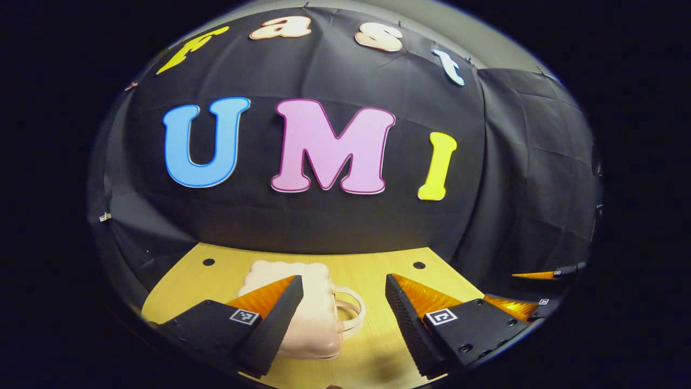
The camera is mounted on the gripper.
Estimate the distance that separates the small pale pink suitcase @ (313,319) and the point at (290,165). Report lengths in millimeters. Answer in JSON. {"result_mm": 426}
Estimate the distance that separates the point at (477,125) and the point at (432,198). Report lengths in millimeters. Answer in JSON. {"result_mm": 483}
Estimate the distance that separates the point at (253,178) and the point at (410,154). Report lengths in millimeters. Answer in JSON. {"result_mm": 504}
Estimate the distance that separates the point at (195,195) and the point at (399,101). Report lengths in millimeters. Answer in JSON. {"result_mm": 755}
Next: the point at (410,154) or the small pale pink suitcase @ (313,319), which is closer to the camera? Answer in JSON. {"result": "small pale pink suitcase @ (313,319)"}
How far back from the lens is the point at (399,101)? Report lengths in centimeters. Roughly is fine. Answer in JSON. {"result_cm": 45}
